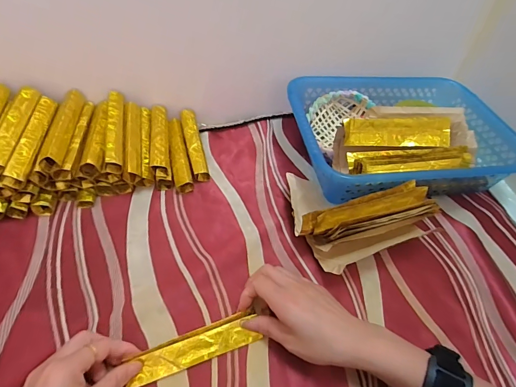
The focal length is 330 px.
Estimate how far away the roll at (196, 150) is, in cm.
50.1
